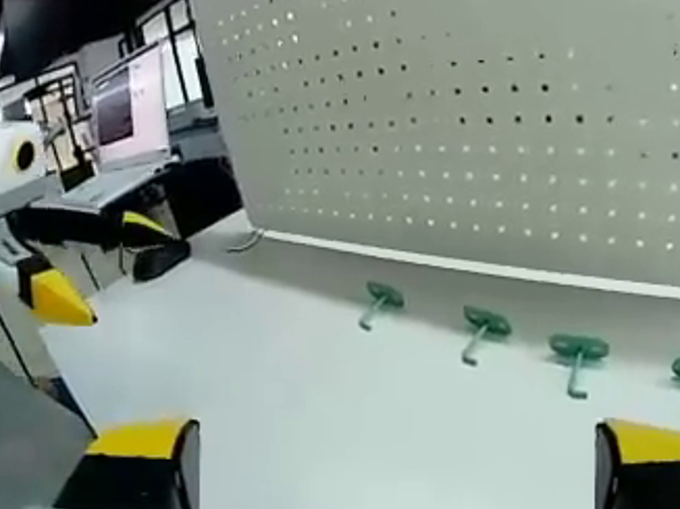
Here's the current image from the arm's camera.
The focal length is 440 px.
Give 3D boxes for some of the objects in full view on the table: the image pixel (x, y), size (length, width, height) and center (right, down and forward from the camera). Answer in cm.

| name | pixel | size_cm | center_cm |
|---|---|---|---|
| green hook | [574, 350] | [3.9, 3.7, 1.7] | [16.8, 7.7, 26.9] |

